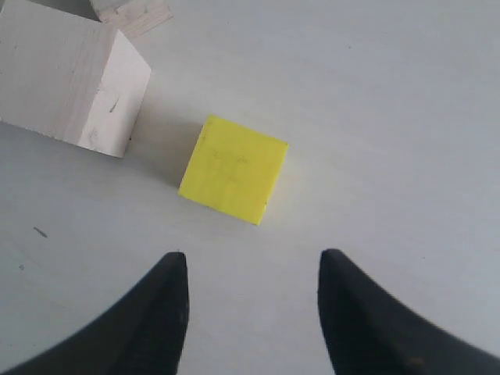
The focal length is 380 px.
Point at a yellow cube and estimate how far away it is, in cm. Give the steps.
Location: (237, 162)
Endpoints: (193, 154), (274, 185)
Apparent size = √((274 − 193)² + (185 − 154)²) = 87 px
True size ≈ 5.9 cm
Distance = focal length × true size / apparent size = 380 × 5.9 / 87 = 25.8 cm
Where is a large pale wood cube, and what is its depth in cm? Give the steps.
Location: (75, 77)
Endpoints: (47, 135), (83, 18)
Apparent size = √((83 − 47)² + (135 − 18)²) = 122 px
True size ≈ 7.9 cm
Distance = focal length × true size / apparent size = 380 × 7.9 / 122 = 24.6 cm
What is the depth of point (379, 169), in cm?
31.6
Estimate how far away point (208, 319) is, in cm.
31.4
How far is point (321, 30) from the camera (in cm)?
32.6
